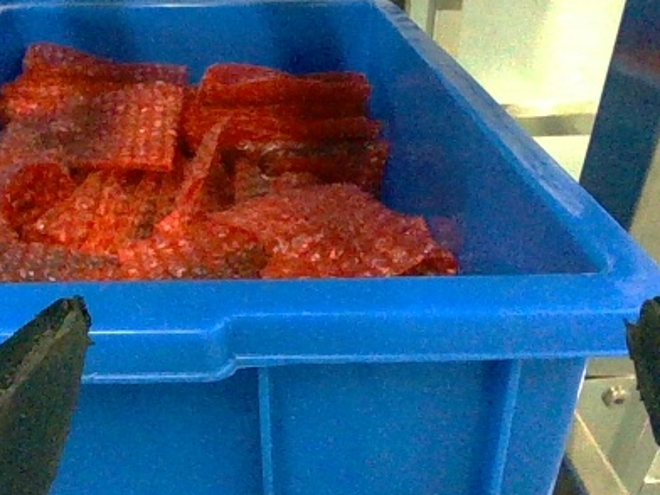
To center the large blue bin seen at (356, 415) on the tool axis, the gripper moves 0.8 cm right and 8.4 cm down.
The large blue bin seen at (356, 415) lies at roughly 18.8 cm from the camera.
